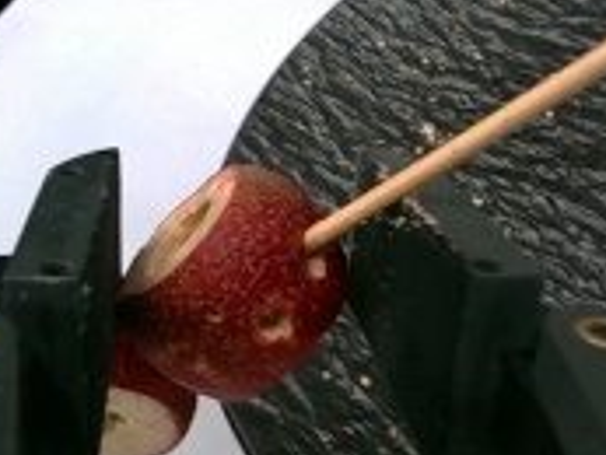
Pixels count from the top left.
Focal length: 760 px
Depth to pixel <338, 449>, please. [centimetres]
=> roughly 17.1 cm
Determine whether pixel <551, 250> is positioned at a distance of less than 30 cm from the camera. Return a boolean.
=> true
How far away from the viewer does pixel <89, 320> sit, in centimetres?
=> roughly 7.6 cm
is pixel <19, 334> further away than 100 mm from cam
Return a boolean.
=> false
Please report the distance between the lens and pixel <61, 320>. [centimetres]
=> roughly 7.1 cm
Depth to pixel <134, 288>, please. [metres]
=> roughly 0.094 m
